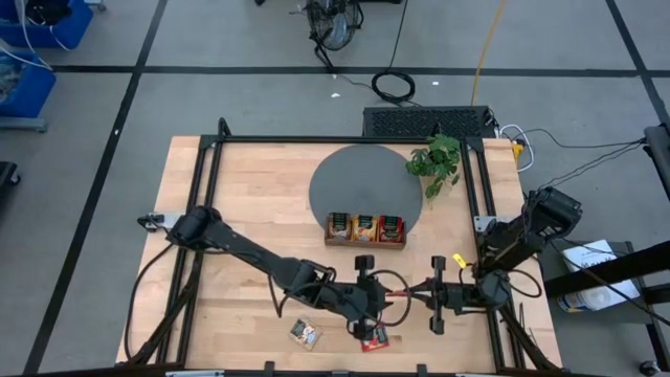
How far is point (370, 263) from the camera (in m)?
0.731
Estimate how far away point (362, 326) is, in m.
0.699
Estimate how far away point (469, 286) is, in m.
0.789
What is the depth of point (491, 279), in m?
0.722
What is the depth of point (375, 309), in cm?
65.3
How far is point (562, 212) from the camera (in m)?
0.656
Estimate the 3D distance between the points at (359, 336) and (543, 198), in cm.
47.3
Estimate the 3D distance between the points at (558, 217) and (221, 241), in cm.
66.7
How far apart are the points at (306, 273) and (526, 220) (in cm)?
47.1
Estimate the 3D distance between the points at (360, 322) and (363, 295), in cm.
8.0
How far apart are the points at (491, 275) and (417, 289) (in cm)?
16.6
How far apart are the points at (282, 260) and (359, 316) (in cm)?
22.0
